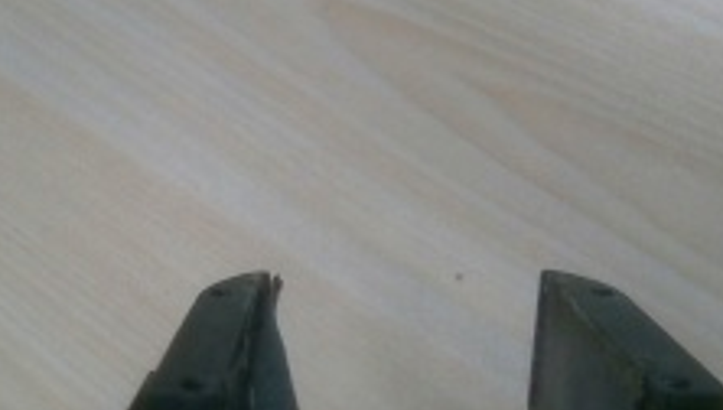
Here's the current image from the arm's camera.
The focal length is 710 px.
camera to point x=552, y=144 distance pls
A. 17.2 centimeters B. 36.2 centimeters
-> A
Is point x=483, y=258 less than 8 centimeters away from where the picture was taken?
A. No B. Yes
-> A
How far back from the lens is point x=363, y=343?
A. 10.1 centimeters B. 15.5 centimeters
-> B
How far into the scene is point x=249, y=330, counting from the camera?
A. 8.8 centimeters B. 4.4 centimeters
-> A
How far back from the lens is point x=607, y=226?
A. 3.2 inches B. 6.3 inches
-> B
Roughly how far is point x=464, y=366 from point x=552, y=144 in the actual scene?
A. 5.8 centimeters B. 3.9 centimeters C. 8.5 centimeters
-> A
